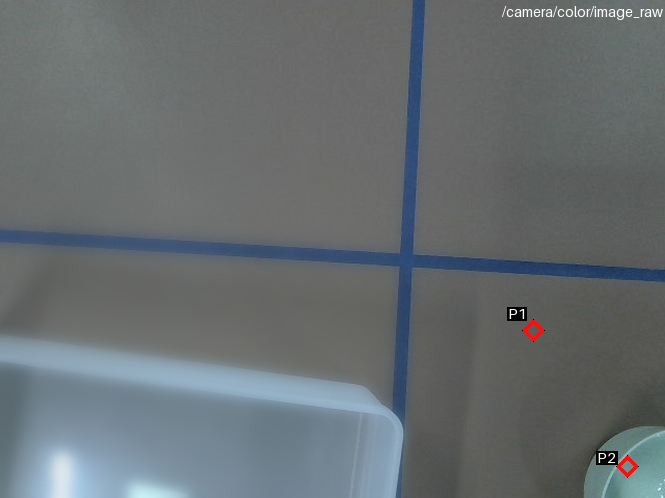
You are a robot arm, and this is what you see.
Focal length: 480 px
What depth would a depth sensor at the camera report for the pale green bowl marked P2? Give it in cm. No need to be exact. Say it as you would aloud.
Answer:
thirty-five centimetres
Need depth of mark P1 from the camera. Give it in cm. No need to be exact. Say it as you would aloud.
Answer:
thirty-six centimetres
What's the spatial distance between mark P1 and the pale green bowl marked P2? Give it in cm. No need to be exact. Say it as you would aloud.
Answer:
twelve centimetres
